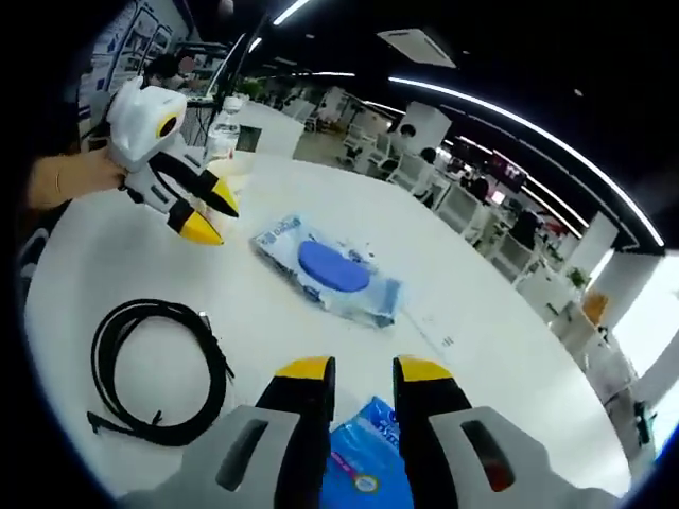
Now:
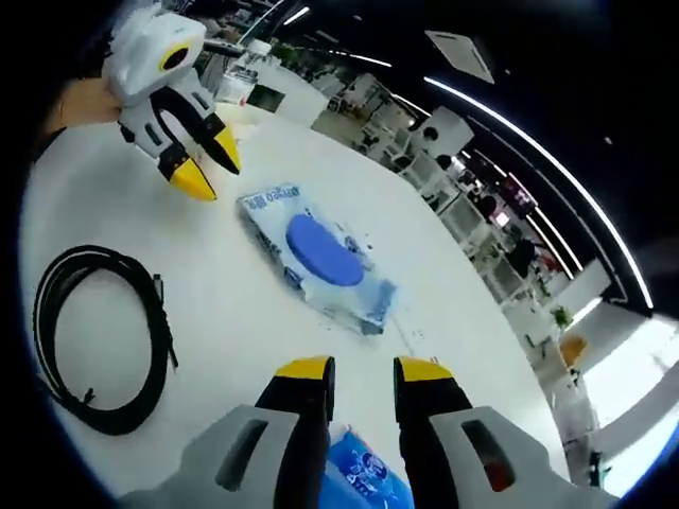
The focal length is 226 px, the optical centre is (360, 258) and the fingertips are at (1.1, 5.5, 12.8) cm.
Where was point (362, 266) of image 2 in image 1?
[367, 272]
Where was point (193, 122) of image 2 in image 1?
[190, 179]
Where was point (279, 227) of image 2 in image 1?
[291, 255]
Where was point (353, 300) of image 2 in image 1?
[364, 300]
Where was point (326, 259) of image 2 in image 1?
[335, 272]
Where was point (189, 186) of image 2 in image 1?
[199, 235]
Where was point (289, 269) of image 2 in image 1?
[307, 287]
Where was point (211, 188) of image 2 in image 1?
[218, 234]
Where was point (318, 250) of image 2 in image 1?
[327, 267]
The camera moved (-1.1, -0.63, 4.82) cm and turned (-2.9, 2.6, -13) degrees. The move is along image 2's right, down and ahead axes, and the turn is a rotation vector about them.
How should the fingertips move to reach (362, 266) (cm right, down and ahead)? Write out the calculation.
Same point in image 1: (367, 272)
Lens distortion: small
Corrected for the turn = (367, 272) rotated by (2.9, -2.6, 13) degrees = (355, 261)
Disparity in x = 355 - 362 = -7 px, too small to triangulate
Depth ≈ 29.4 cm
Right of the camera = (x - centre x) · depth / focal length = (362 - 360) · 29.4 / 226 = 0.3 cm
Down from the camera = (y - centre y) · depth / focal length = (266 - 258) · 29.4 / 226 = 1.0 cm
From the fingertips = (right, down, depth) - fingertips = (0.3, 1.0, 29.4) - (1.1, 5.5, 12.8) = (-0.8, -4.5, 16.6) cm
Between the fingers? no
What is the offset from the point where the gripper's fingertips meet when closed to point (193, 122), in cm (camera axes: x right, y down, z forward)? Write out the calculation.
Same point in image 1: (190, 179)
Lens distortion: too large to triangulate
Depth ≈ 14.1 cm
Right of the camera ≈ -16.1 cm
Down from the camera ≈ -13.1 cm
From the fingertips = (right, down, depth) - fingertips = (-16.1, -13.1, 14.1) - (1.1, 5.5, 12.8) = (-17.2, -18.6, 1.3) cm
Between the fingers? no
